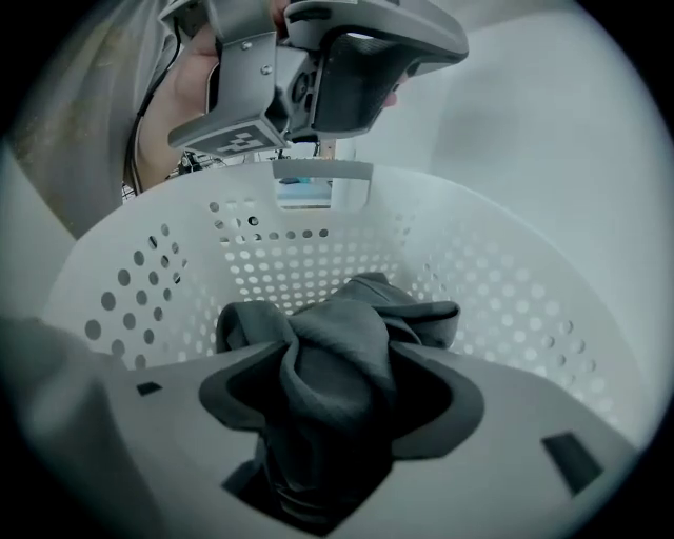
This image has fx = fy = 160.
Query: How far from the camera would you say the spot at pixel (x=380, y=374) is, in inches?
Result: 3in
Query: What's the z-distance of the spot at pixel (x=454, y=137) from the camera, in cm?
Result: 22cm
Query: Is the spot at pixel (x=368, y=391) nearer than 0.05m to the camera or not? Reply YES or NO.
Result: NO
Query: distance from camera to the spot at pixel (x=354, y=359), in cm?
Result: 9cm
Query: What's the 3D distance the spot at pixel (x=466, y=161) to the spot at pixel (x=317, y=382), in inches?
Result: 16in
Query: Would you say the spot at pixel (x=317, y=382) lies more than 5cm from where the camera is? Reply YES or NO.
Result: YES
